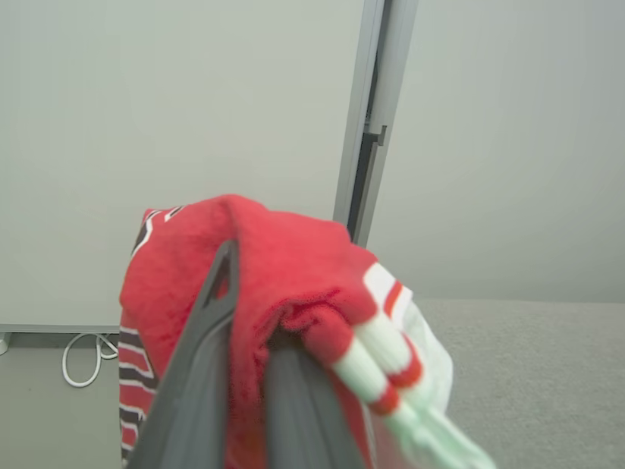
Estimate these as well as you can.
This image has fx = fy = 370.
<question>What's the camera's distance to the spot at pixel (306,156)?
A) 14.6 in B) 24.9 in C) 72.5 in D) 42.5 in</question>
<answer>B)</answer>
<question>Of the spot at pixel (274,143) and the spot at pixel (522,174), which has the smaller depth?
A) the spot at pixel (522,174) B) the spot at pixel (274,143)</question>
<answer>B)</answer>
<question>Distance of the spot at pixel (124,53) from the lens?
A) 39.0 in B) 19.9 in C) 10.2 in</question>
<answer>B)</answer>
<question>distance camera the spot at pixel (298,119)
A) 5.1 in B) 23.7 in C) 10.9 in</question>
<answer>B)</answer>
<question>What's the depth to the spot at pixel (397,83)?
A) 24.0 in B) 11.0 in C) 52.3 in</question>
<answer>A)</answer>
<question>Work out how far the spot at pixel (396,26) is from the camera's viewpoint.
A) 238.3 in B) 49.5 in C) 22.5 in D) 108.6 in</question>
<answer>C)</answer>
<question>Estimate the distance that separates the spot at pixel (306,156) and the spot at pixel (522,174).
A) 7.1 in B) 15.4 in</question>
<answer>B)</answer>
